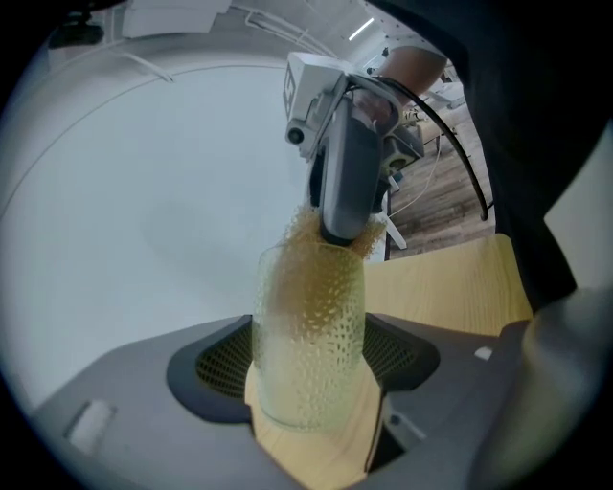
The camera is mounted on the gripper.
Which would the camera see as farther away: the spot at (x=197, y=265) or the spot at (x=427, y=225)? Tell me briefly.
Farther: the spot at (x=427, y=225)
Are the camera and the spot at (x=252, y=125) separated by more than 330 mm? Yes or no?
yes
Roughly how far is the textured cup at pixel (x=309, y=297) from the spot at (x=396, y=183) in the actual scene, in mm? Answer in a sentence.
I'd say 2018 mm.
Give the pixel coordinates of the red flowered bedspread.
I don't see a red flowered bedspread.
